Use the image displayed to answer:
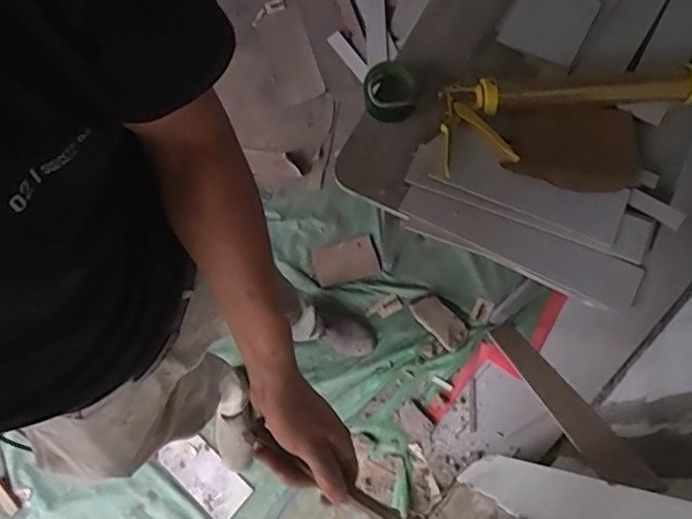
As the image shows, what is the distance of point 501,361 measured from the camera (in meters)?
1.508

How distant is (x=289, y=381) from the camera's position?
21.28 inches

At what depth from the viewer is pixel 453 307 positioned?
1564mm

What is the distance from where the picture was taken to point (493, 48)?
1.004 metres

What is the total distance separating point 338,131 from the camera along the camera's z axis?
1815 millimetres

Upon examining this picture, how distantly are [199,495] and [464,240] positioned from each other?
1064 millimetres

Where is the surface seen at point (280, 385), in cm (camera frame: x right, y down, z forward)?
(-6.4, 12.3, 53.8)

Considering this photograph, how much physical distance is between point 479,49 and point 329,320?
32.27 inches

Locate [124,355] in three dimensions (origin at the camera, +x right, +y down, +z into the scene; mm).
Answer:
(-210, 91, 520)

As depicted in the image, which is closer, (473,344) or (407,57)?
(407,57)

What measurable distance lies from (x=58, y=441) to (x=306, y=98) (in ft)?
4.514

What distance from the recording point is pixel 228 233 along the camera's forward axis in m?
0.511

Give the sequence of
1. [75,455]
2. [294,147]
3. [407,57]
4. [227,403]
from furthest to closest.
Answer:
[294,147] → [227,403] → [407,57] → [75,455]

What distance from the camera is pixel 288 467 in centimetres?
55.0

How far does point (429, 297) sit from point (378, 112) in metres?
0.726

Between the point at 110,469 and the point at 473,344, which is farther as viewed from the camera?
the point at 473,344

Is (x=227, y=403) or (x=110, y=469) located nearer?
(x=110, y=469)

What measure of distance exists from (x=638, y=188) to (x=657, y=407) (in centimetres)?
44.8

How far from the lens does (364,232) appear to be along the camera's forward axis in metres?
1.641

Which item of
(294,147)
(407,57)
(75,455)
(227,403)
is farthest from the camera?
(294,147)

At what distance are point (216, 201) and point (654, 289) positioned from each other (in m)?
1.388

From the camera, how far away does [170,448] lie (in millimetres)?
1529

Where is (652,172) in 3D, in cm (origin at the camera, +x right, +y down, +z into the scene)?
(52.3, -14.8, 93.7)
